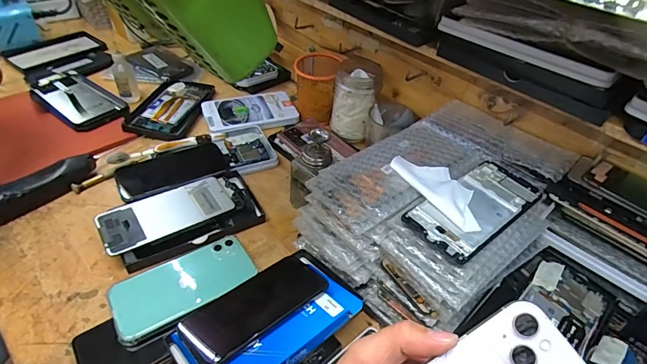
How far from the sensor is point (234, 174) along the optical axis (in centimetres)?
56.8

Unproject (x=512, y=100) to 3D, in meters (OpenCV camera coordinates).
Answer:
(0.240, -0.104, 0.493)

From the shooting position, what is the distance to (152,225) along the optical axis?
1.540 ft

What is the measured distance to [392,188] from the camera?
1.331 ft

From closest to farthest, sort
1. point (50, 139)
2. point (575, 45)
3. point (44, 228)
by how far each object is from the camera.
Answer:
point (575, 45) → point (44, 228) → point (50, 139)

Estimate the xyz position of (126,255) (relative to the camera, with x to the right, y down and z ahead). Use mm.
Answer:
(-228, 85, 450)

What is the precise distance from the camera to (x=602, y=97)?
357mm

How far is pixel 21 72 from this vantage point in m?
0.725

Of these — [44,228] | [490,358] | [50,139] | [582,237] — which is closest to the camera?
[490,358]

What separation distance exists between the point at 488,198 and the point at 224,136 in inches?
16.15

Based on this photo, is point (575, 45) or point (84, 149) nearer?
point (575, 45)

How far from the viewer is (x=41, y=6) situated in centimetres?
76.8

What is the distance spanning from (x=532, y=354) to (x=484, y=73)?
1.009 feet

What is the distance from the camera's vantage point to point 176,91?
710 millimetres

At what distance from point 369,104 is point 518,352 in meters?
0.439

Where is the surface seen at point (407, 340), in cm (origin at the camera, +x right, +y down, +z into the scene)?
(5.2, 9.8, 23.9)

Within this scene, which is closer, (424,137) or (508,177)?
(508,177)

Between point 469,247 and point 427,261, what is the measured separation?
39 mm

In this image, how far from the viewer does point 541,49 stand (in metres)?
0.371

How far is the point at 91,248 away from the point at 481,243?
43.4cm

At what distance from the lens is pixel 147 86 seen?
27.84 inches

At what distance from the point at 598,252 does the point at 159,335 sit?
0.464 meters

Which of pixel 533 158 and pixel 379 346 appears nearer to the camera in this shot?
pixel 379 346
